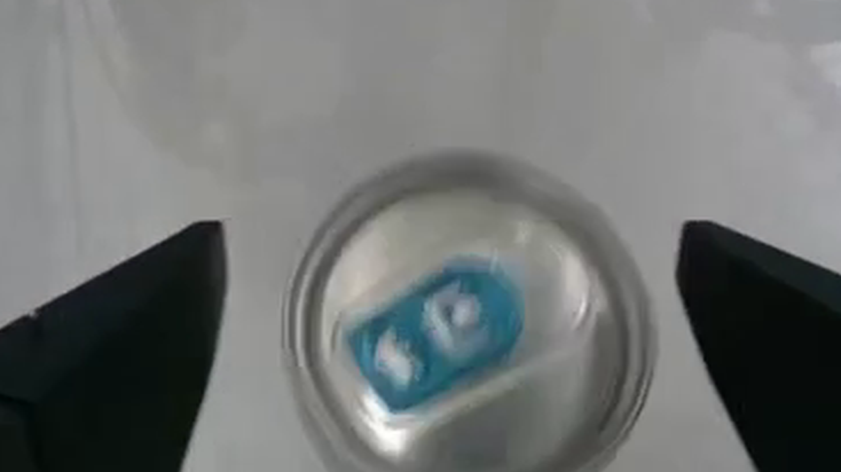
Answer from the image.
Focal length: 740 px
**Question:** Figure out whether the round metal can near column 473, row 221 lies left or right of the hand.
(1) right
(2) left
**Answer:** (1) right

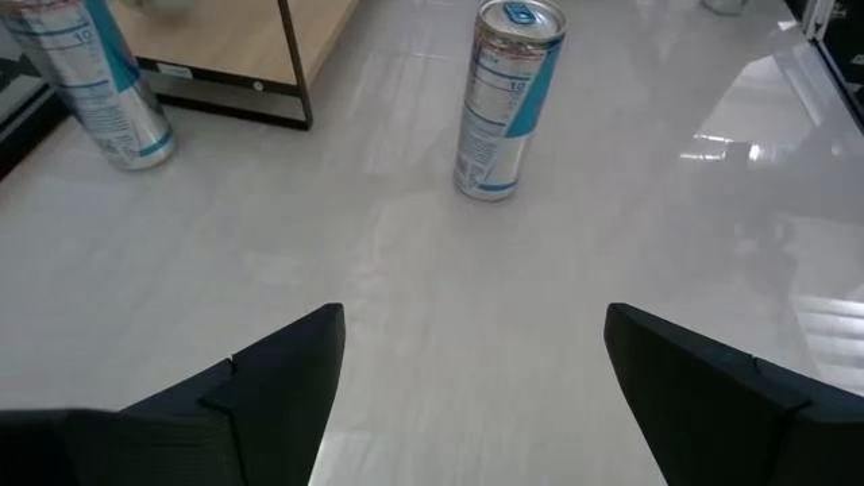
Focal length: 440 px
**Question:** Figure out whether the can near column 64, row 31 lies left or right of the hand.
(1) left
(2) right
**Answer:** (1) left

